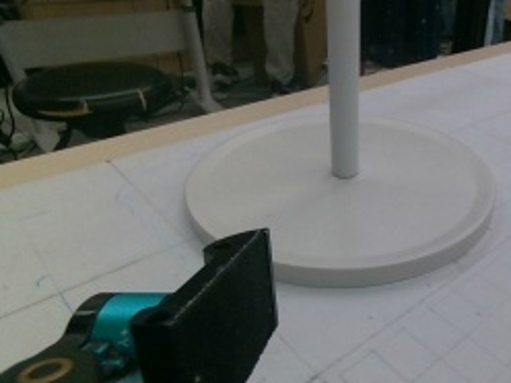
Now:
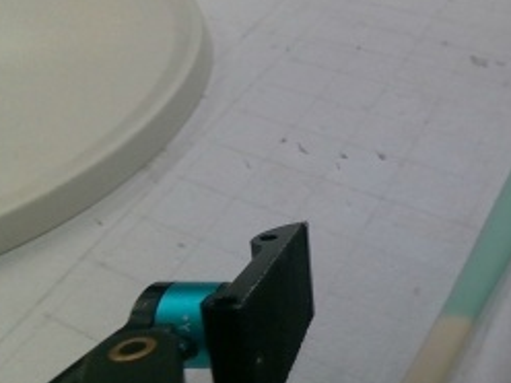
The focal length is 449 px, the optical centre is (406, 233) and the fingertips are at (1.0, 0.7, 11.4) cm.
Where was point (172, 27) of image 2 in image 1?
[475, 182]
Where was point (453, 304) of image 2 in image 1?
out of view
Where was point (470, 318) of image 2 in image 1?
out of view
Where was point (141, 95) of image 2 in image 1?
[459, 219]
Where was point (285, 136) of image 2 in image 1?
out of view
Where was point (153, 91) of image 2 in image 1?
[467, 218]
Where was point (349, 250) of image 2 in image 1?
out of view
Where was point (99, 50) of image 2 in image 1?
[432, 185]
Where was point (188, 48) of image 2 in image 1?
[487, 197]
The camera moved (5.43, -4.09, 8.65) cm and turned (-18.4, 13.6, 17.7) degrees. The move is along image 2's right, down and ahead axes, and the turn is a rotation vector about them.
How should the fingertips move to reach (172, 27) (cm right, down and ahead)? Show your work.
In image 1: (475, 182)
Lens distortion: small
Corrected for the turn = (475, 182) rotated by (18.4, -13.6, -17.7) degrees = (326, 23)
Parallax in x = 326 - 172 = 154 px
Pixels from centre = 326 - 406 = -80 px
Depth = (focal length * move right - pixels from centre * move ahead) / parallax = (449 * 5.43 - (-80) * 8.65) / 154 = (2438.07 - (-692)) / 154 = 3130.07 / 154 = 20.3 cm
Right of the camera = (x - centre x) * depth / focal length = (172 - 406) * 20.3 / 449 = -10.6 cm
Down from the camera = (y - centre y) * depth / focal length = (27 - 233) * 20.3 / 449 = -9.3 cm
From the fingertips = (right, down, depth) - fingertips = (-10.6, -9.3, 20.3) - (1.0, 0.7, 11.4) = (-11.6, -10.0, 8.9) cm
Between the fingers? no
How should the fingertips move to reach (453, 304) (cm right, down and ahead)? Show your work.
In image 1: out of view, so can't triangulate
Estimated depth ≈ 13.2 cm
Right of the camera = (x - centre x) * depth / focal length = (453 - 406) * 13.2 / 449 = 1.4 cm
Down from the camera = (y - centre y) * depth / focal length = (304 - 233) * 13.2 / 449 = 2.1 cm
From the fingertips = (right, down, depth) - fingertips = (1.4, 2.1, 13.2) - (1.0, 0.7, 11.4) = (0.4, 1.4, 1.8) cm
Between the fingers? no
